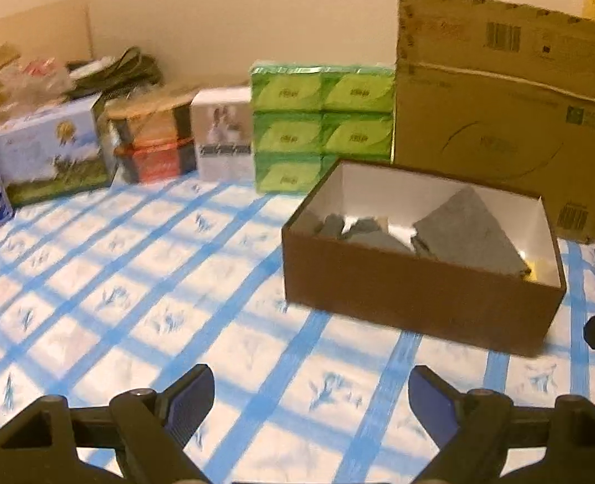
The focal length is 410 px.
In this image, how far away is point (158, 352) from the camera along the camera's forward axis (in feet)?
1.608

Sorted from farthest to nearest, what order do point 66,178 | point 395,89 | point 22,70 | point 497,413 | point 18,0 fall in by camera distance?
point 18,0 → point 22,70 → point 66,178 → point 395,89 → point 497,413

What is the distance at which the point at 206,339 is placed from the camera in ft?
1.667

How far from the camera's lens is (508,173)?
655 mm

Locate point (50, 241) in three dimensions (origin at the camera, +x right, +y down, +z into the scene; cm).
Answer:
(-48.9, -0.9, 71.8)

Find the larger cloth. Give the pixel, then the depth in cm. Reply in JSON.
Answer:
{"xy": [467, 238], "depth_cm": 57.1}

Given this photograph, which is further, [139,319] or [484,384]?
[139,319]

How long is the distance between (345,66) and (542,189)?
16.68 inches

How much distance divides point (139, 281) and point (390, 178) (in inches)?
17.07

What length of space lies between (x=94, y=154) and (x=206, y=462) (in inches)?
29.27

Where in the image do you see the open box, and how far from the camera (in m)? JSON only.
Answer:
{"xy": [421, 287], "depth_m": 0.460}

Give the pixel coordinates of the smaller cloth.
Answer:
(372, 235)

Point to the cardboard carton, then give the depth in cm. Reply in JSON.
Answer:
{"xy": [507, 102], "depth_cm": 59.2}

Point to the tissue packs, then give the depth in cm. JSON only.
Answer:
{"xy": [314, 123], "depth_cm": 75.6}

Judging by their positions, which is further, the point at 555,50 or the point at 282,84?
the point at 282,84

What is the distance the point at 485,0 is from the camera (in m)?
0.523

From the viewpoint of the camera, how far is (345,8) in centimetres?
112.1

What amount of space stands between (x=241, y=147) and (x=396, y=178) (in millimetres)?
335

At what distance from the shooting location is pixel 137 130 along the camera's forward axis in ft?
2.760

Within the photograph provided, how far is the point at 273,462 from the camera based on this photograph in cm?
36.7

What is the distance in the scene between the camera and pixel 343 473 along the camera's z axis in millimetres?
352

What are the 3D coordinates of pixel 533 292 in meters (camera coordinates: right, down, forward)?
(0.261, 0.052, 0.403)

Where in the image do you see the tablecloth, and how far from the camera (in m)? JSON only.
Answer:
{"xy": [130, 319], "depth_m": 0.541}
